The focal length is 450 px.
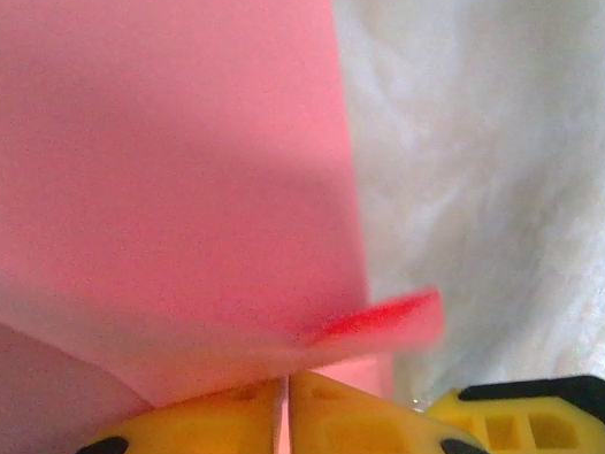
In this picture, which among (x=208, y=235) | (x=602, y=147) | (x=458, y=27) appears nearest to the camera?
(x=208, y=235)

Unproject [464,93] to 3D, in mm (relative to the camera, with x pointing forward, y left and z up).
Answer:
(108, -38, 31)

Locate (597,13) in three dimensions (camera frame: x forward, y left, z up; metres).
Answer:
(0.142, -0.090, 0.066)

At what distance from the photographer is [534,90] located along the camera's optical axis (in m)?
0.131

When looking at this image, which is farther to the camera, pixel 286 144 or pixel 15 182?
pixel 286 144

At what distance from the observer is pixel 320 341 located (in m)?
0.099

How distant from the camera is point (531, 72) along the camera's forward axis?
0.415 ft

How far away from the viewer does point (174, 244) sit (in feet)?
0.224

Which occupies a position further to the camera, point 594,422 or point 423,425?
point 594,422

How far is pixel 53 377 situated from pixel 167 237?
1.00 inches

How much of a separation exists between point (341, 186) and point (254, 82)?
2.9 cm

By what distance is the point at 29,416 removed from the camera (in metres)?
0.061

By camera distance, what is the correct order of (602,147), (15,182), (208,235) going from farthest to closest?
(602,147) > (208,235) > (15,182)

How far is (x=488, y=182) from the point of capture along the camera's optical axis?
5.06 inches

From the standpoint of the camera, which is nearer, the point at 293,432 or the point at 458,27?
the point at 293,432

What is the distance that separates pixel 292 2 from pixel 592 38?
0.123m

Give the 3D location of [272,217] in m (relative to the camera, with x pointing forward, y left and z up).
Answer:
(0.080, 0.005, 0.002)

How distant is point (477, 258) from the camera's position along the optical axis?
139mm

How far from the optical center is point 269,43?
0.226 feet

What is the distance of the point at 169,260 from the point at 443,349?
103mm

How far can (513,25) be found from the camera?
0.370 ft

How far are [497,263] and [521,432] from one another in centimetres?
5.1

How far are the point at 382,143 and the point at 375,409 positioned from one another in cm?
5.1
